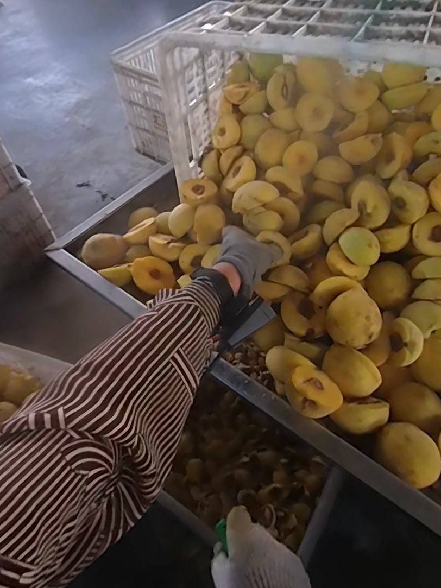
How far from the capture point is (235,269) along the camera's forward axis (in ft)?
1.472

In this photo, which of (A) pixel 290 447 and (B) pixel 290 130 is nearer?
(B) pixel 290 130

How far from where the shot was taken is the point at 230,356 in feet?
1.762

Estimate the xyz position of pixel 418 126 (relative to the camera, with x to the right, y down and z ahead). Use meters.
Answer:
(0.328, -0.279, 0.581)

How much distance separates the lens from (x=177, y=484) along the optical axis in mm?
679

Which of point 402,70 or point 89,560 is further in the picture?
point 402,70

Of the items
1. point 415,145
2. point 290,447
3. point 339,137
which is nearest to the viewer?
point 415,145

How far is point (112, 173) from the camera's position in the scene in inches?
63.19

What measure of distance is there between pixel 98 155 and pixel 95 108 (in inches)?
20.45

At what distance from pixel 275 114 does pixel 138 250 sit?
0.358m

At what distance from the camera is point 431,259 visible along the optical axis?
1.671ft

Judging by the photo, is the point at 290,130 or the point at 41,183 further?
the point at 41,183

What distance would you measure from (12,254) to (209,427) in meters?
0.868

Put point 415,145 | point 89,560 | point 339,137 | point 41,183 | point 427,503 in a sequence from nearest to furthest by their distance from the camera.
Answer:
point 89,560 < point 427,503 < point 415,145 < point 339,137 < point 41,183

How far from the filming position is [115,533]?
0.302 meters

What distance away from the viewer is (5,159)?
1.051 metres

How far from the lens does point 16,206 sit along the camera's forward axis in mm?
1137

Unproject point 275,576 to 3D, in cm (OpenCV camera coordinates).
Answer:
(5.3, 27.0, 36.3)

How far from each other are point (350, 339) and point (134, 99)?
3.033 ft

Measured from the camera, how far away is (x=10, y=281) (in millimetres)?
1185

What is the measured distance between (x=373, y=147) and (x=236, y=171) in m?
0.231

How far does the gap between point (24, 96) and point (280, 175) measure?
7.969 feet

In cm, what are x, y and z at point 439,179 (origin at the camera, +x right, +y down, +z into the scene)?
(31.0, -16.2, 50.1)
